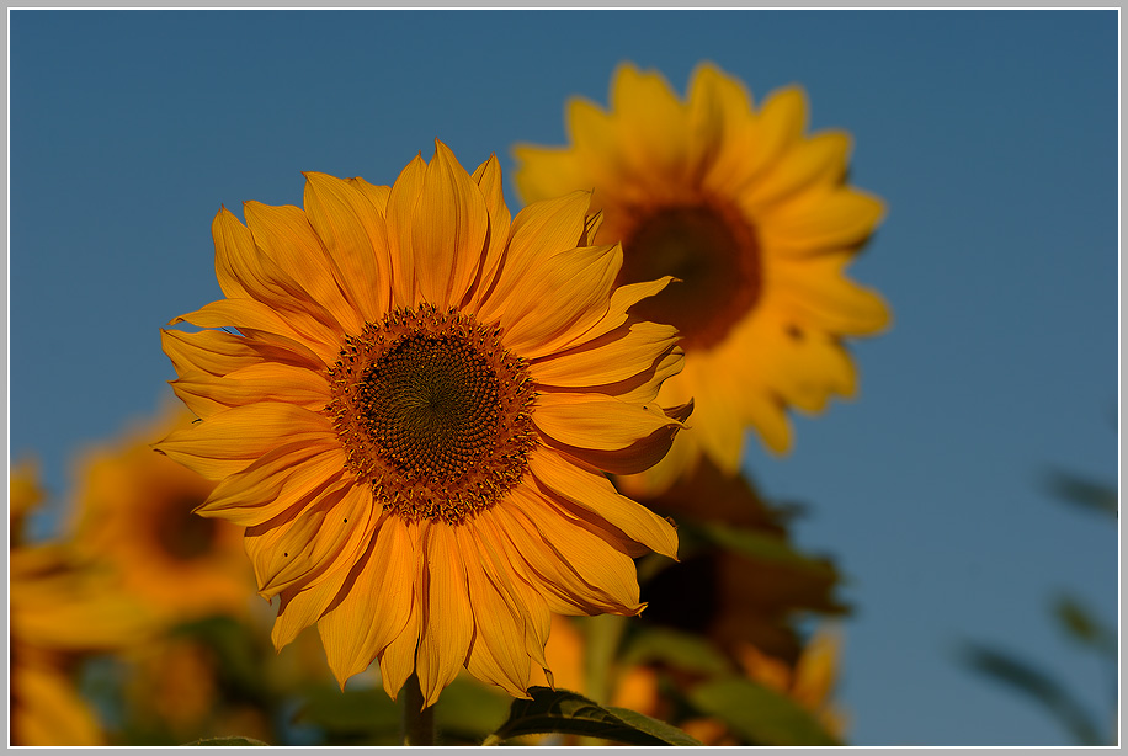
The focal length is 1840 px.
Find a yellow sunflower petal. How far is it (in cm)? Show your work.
Location: (443, 613)
Edges: (431, 704), (443, 522)
Apparent size = √((443 − 431)² + (704 − 522)²) = 182 px
Real size ≈ 5.4 cm
Depth = focal length × real size / apparent size = 1840 × 5.4 / 182 = 54.6 cm
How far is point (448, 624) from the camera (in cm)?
54.1
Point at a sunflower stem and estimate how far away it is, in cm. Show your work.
Location: (416, 715)
Edges: (411, 672), (421, 744)
Apparent size = √((421 − 411)² + (744 − 672)²) = 73 px
Real size ≈ 2.1 cm
Depth = focal length × real size / apparent size = 1840 × 2.1 / 73 = 52.9 cm
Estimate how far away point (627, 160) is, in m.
0.820
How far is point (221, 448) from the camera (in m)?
0.532
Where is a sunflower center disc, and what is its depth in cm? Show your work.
Location: (432, 414)
Edges: (376, 323), (489, 505)
Apparent size = √((489 − 376)² + (505 − 323)²) = 214 px
Real size ≈ 6.5 cm
Depth = focal length × real size / apparent size = 1840 × 6.5 / 214 = 55.9 cm
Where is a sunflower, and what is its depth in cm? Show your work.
Location: (429, 416)
Edges: (315, 175), (542, 667)
Apparent size = √((542 − 315)² + (667 − 175)²) = 542 px
Real size ≈ 16.1 cm
Depth = focal length × real size / apparent size = 1840 × 16.1 / 542 = 54.7 cm
